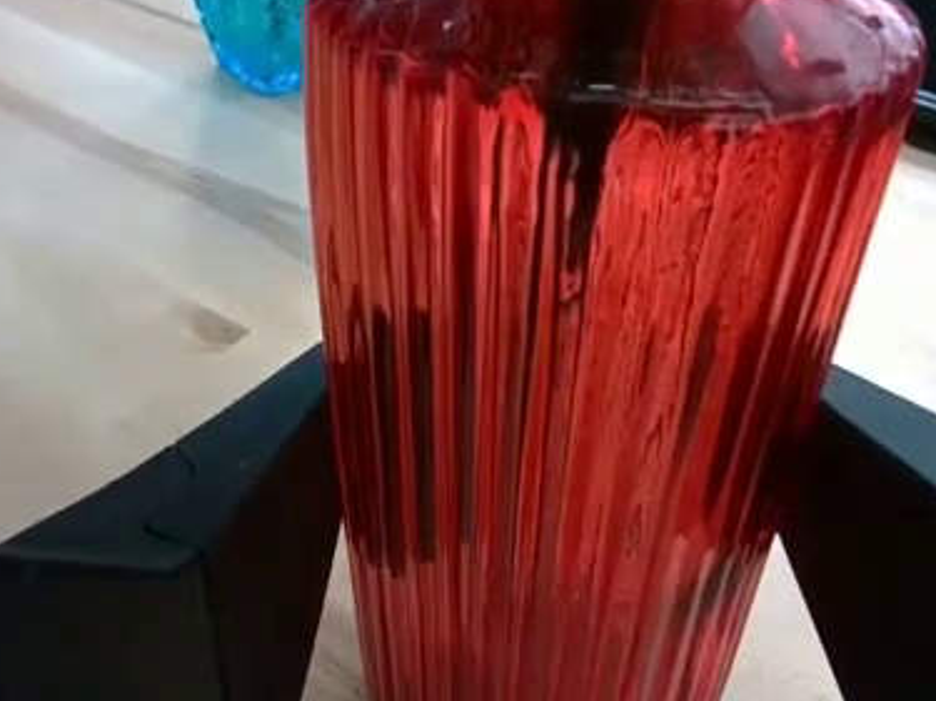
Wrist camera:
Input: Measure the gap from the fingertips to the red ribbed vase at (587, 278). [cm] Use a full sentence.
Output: Right now, the red ribbed vase at (587, 278) is 5.0 cm from the gripper tips.
